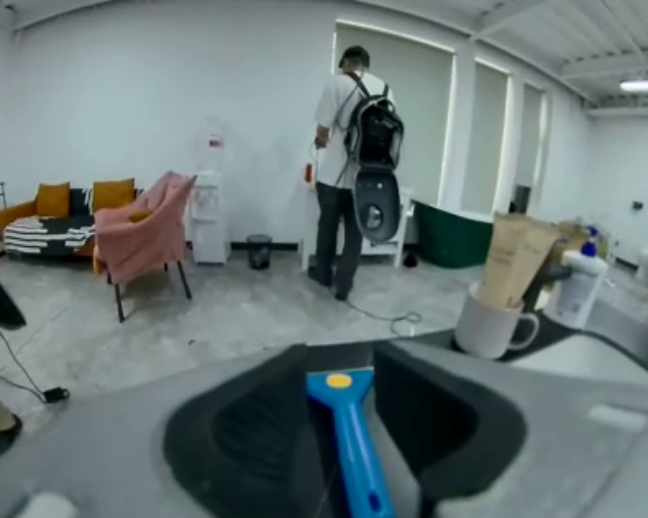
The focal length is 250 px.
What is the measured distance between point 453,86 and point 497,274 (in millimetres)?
3172

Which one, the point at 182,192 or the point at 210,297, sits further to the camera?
the point at 210,297

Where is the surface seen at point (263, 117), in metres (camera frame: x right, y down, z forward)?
(-0.590, -1.337, 2.078)

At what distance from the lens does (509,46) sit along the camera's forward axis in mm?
1845

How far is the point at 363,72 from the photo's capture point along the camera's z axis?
124.1 centimetres

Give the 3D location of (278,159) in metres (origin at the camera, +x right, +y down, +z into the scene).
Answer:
(-0.454, -0.961, 2.260)

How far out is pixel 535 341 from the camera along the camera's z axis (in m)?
0.333

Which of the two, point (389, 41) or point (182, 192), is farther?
point (389, 41)

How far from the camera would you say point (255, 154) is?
2.203 meters

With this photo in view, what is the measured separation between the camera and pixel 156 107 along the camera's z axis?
184.2 centimetres

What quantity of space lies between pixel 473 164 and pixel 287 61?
252.7 cm

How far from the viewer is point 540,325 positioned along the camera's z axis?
37.2 centimetres

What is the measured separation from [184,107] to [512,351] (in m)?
2.750

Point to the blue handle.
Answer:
(350, 451)

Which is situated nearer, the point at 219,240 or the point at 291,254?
the point at 219,240

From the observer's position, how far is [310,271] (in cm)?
210.9

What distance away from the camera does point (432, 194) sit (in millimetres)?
2821

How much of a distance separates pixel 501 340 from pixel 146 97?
9.688ft
